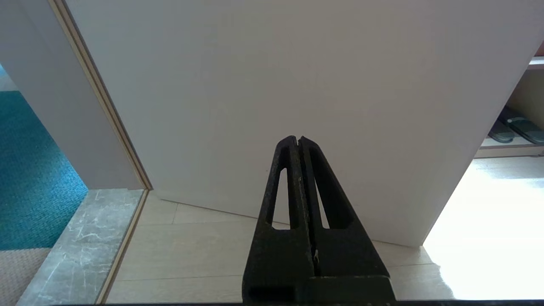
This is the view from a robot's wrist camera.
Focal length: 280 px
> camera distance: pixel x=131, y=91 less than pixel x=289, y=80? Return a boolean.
false
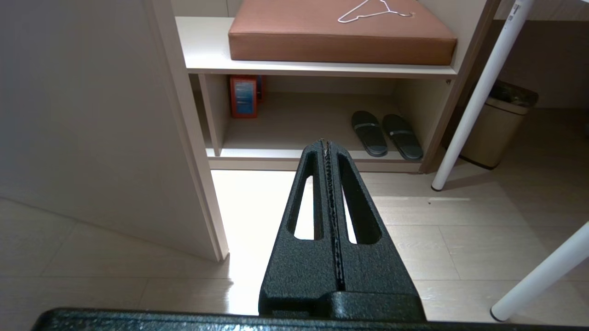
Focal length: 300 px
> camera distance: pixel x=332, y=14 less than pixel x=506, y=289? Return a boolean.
false
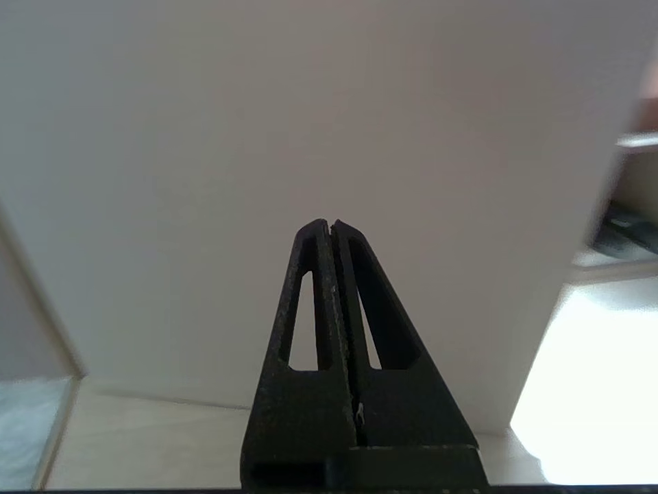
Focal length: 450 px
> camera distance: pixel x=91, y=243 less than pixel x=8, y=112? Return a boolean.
false
